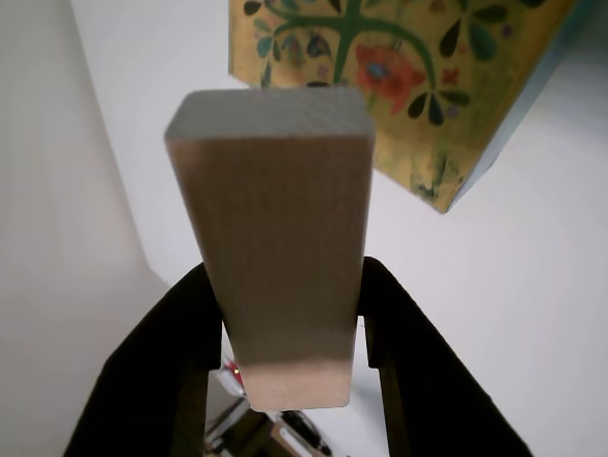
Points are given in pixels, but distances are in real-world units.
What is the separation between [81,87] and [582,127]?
19.74 inches

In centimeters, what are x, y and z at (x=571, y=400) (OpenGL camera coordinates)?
(13.8, -9.0, -25.6)

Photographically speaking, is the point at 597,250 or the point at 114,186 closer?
the point at 597,250

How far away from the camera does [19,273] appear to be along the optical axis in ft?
1.958

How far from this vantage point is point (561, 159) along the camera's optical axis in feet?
0.699

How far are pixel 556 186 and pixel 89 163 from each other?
1.719ft

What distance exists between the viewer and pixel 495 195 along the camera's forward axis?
24.7 centimetres

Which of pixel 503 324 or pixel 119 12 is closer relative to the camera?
pixel 503 324

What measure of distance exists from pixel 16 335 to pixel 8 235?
0.156 metres

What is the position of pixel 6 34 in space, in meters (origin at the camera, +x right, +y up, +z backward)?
(-0.290, 0.184, -0.438)

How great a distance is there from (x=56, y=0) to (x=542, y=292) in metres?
0.493

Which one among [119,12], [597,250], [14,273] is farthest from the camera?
[14,273]

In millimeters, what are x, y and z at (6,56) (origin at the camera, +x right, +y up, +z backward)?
(-293, 165, -451)

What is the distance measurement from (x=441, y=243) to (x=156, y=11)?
10.63 inches

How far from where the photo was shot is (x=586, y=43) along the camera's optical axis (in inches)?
7.04

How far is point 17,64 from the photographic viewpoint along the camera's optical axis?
0.466 metres

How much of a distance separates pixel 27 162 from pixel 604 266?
541 millimetres

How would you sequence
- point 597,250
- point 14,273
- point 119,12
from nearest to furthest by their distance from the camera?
point 597,250
point 119,12
point 14,273

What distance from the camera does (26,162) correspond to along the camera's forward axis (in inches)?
21.06

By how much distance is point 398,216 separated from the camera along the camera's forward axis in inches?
11.59

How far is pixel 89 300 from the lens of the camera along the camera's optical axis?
2.313ft

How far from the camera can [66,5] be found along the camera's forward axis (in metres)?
0.479

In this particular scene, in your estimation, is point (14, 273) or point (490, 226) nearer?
point (490, 226)
